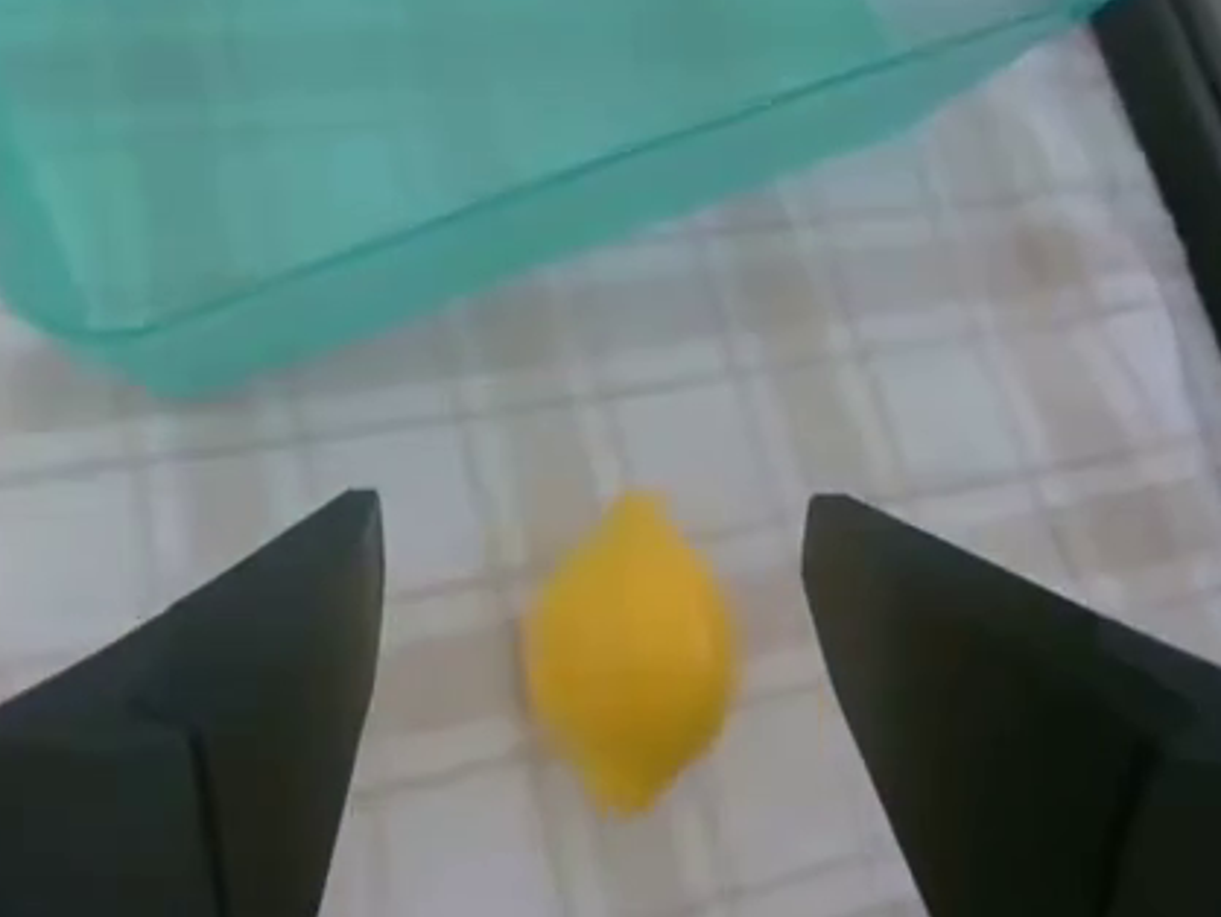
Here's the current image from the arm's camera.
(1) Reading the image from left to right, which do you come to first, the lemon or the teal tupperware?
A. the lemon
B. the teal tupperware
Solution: B
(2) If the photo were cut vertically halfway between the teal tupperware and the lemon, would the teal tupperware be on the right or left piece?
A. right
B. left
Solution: B
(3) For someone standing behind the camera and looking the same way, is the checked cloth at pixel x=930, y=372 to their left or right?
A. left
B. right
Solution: B
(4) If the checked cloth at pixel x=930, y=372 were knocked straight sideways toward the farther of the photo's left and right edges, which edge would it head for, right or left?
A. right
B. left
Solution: B
